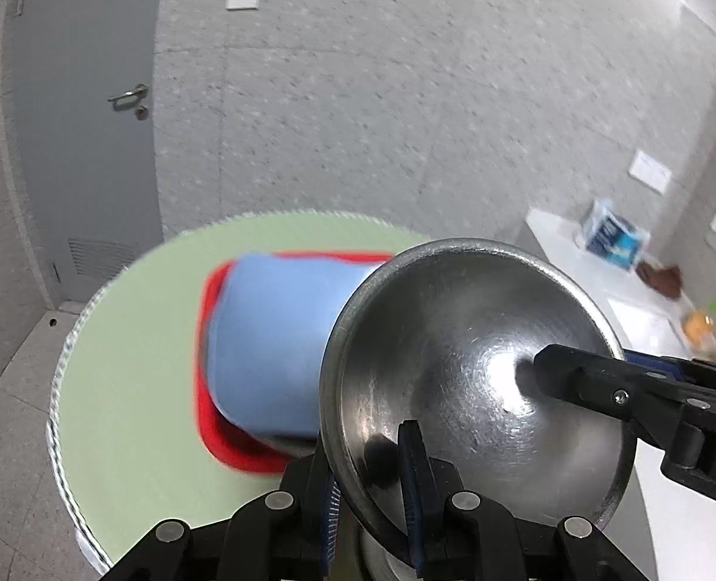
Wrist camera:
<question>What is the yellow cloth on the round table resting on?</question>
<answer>The cloth is blue; it rests on a red container.</answer>
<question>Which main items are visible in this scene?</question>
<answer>Metal bowl, robotic gripper, round table, red container, blue cloth, door, white counter.</answer>
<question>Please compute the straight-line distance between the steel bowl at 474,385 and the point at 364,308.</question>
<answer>~0.065 m.</answer>
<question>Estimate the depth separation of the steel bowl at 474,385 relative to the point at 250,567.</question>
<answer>~0.101 m.</answer>
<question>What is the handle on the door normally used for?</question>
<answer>It is normally used for opening and closing the door.</answer>
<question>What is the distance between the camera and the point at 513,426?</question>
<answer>~0.146 m.</answer>
